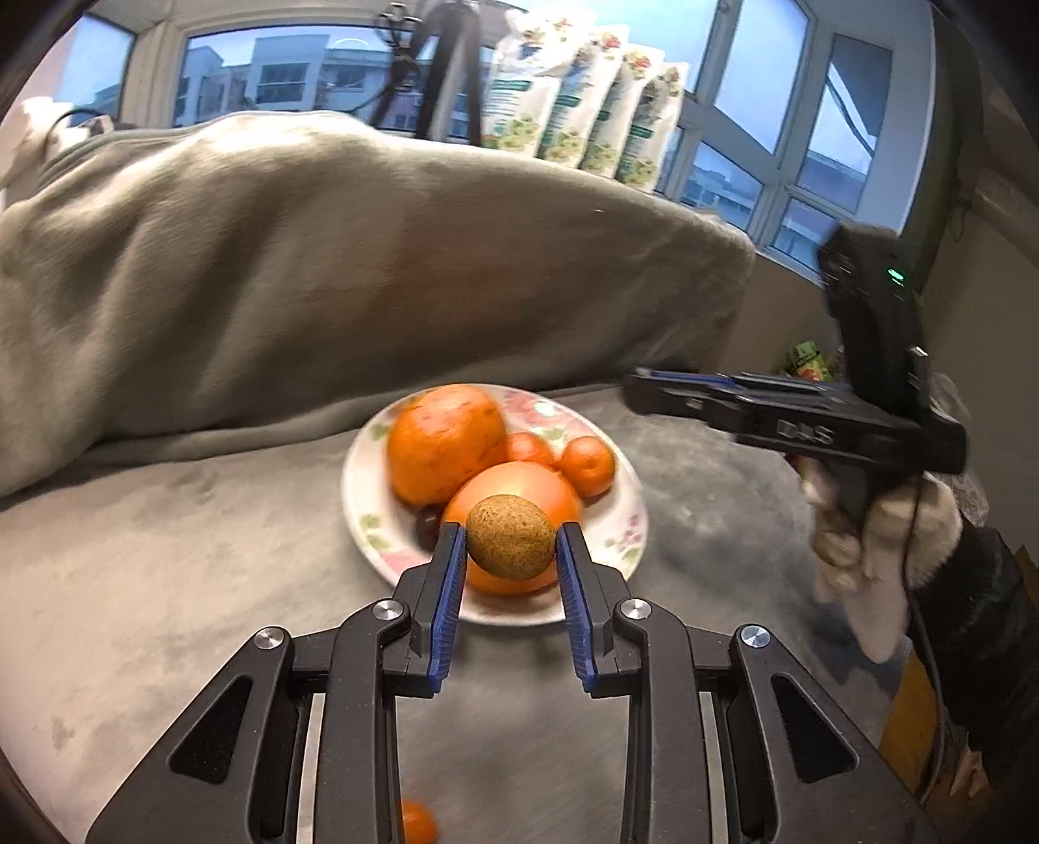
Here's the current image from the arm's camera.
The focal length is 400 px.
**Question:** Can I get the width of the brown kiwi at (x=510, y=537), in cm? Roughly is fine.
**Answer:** Best guess: 3cm.

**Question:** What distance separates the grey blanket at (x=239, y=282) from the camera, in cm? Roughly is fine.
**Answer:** It's roughly 18cm from the lens.

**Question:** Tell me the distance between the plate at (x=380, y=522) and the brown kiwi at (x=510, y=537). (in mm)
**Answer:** It comes to 109mm.

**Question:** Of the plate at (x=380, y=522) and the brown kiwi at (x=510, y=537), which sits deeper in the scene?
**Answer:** The more distant is the plate.

